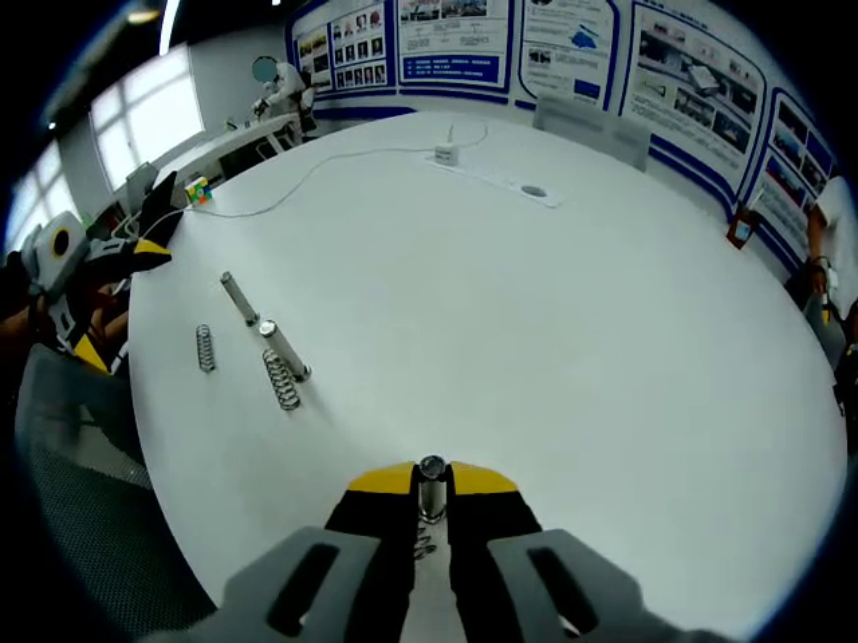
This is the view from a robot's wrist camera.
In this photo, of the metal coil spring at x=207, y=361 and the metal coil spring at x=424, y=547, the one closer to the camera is the metal coil spring at x=424, y=547.
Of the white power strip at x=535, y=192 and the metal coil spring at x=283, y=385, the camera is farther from the white power strip.
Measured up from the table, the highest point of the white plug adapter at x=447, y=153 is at 0.036 metres.
